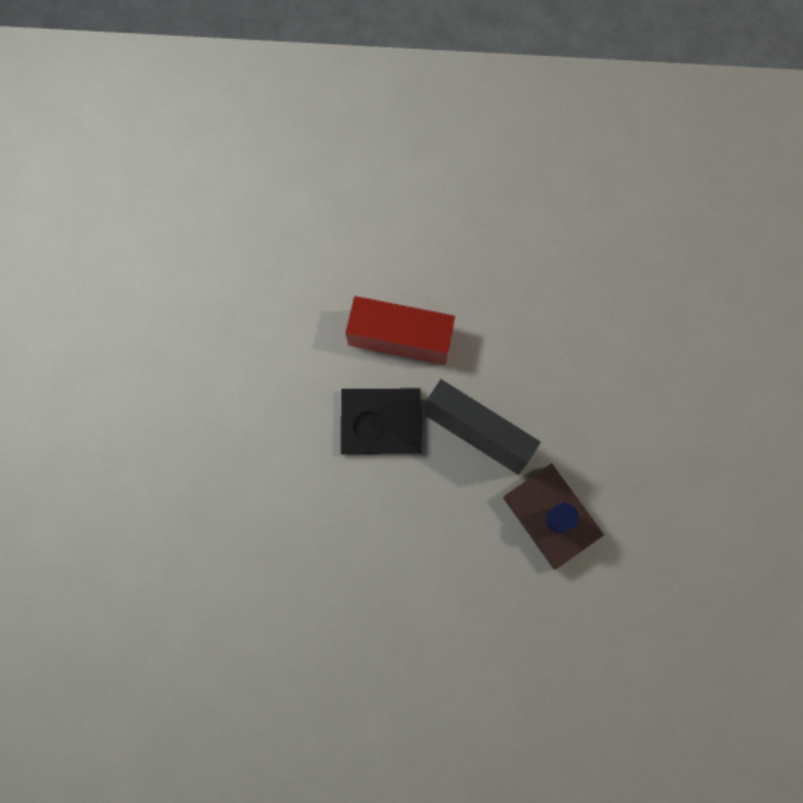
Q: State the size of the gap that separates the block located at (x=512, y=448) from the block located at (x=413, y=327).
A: around 0.039 m
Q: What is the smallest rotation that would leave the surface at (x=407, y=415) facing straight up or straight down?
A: around 0 deg
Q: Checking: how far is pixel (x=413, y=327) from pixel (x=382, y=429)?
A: around 0.121 m
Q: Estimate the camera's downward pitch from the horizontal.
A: around 76 deg
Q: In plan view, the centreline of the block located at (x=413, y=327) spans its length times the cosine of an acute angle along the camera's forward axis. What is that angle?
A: around 75 deg
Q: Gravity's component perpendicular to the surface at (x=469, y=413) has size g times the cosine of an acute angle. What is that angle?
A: around 1 deg
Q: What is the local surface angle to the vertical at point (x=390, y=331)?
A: around 90 deg
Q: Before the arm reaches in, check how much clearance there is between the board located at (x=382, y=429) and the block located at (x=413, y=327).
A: around 0.036 m
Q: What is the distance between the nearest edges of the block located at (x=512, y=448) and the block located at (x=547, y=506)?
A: around 0.011 m
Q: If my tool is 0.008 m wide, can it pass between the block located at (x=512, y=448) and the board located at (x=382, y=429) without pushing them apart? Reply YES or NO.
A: NO
